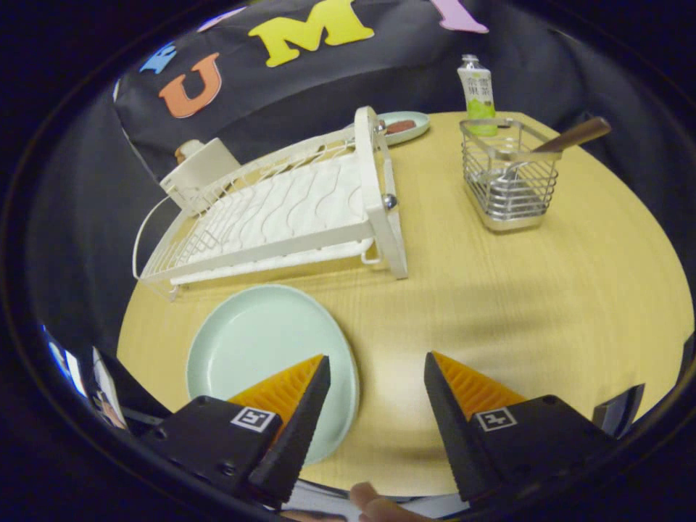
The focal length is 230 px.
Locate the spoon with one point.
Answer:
(547,148)

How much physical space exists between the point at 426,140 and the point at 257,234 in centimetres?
37.5

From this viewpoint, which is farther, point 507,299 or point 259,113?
point 259,113

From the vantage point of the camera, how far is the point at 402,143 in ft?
1.335

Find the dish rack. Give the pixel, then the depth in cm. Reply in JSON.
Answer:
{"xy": [286, 210], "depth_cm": 34.0}

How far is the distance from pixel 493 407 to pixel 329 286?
7.18 inches

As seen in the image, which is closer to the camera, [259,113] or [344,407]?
[344,407]

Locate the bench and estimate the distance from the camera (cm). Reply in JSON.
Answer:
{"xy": [525, 304], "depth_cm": 14.3}

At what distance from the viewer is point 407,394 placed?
13.7 centimetres

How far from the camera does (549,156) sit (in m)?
0.108

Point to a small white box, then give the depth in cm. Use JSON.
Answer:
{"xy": [203, 170], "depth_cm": 45.8}

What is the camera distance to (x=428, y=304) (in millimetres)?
177

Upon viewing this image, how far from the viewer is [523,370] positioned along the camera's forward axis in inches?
4.37

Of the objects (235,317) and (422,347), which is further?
(235,317)

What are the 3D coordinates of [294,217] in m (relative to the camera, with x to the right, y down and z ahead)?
(-0.076, -0.070, 0.319)

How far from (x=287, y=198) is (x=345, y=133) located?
15.3 centimetres

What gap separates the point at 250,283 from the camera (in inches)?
10.89

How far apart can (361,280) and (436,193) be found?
0.159 m

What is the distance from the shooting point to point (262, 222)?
343 mm

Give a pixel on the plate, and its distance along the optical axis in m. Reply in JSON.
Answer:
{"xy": [258, 347], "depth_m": 0.207}

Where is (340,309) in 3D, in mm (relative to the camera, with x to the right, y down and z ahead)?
(-7, 49, 203)

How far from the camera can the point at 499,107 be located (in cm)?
44.7

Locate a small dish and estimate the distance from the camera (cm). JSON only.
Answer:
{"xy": [406, 125], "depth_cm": 41.3}
